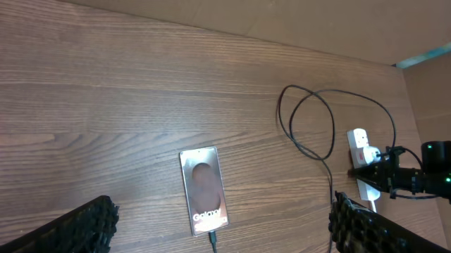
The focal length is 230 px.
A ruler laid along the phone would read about 16.1 cm.
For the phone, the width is 7.6 cm.
